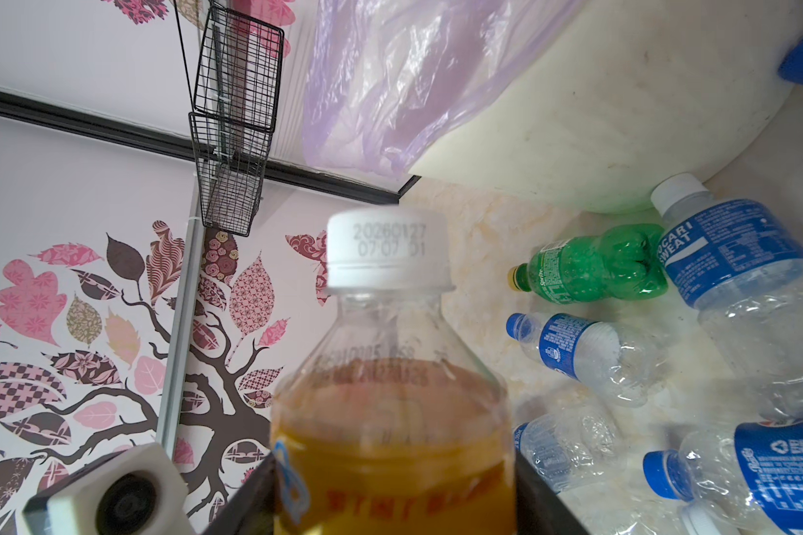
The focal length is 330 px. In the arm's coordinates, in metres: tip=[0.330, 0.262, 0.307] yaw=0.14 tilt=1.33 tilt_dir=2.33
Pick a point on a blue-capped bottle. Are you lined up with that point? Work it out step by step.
Blue-capped bottle: pixel (753, 483)
Going straight down, the gripper lands at: (782, 451)
Offset right in the picture ≈ -0.017 m
Offset up in the picture ≈ -0.016 m
Picture right, in the arm's axes = (cos(yaw), sin(yaw)) = (cos(0.14), sin(0.14)) = (0.990, 0.140)
Picture up, in the arm's axes = (-sin(yaw), cos(yaw)) = (-0.140, 0.990)
Move = offset right · picture right + offset up · picture up = -0.017 · (0.990, 0.140) + (-0.016) · (-0.140, 0.990) = (-0.015, -0.018) m
Goal = tip + move = (0.330, 0.262) + (-0.015, -0.018) = (0.315, 0.244) m
Distance to move = √((-0.015)² + (-0.018)²) = 0.023 m
Lined up (within 0.02 m)? 0.023 ≥ 0.02, so no
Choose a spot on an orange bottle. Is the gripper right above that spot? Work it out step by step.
Orange bottle: pixel (429, 459)
Going straight down, the gripper lands at: (782, 451)
Offset right in the picture ≈ 0.037 m, ignoring height (the point only appears left of the landing spot because of the viewpoint)
Offset up in the picture ≈ 0.002 m
Picture right, in the arm's axes = (cos(yaw), sin(yaw)) = (cos(0.14), sin(0.14)) = (0.990, 0.140)
Picture up, in the arm's axes = (-sin(yaw), cos(yaw)) = (-0.140, 0.990)
Move = offset right · picture right + offset up · picture up = 0.037 · (0.990, 0.140) + 0.002 · (-0.140, 0.990) = (0.036, 0.007) m
Goal = tip + move = (0.330, 0.262) + (0.036, 0.007) = (0.366, 0.269) m
Distance to move = √(0.036² + 0.007²) = 0.037 m
Lined up (within 0.02 m)? 0.037 ≥ 0.02, so no
